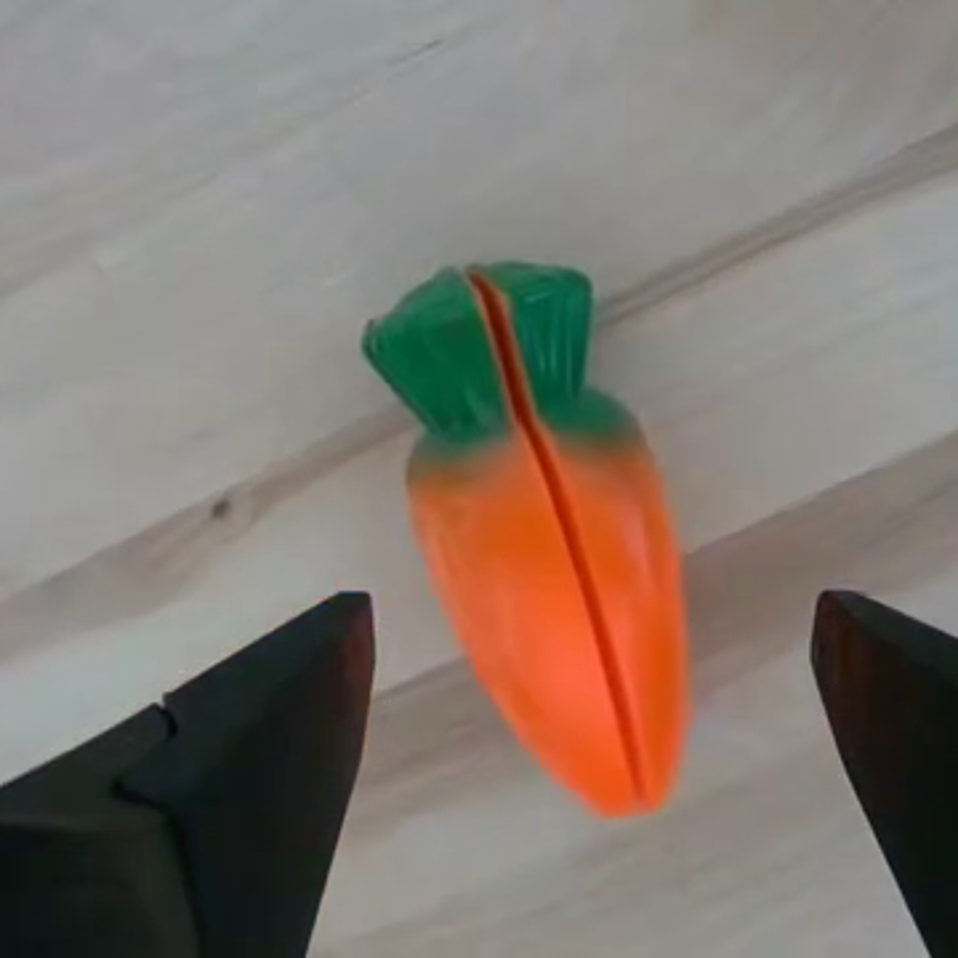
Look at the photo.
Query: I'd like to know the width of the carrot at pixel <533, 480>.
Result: 35mm
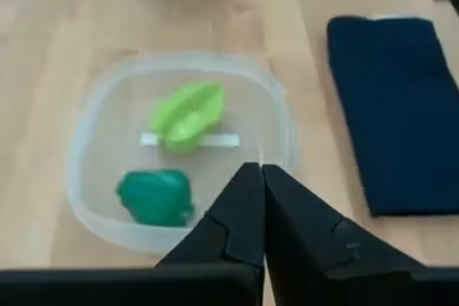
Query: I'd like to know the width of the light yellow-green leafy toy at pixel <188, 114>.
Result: 43mm
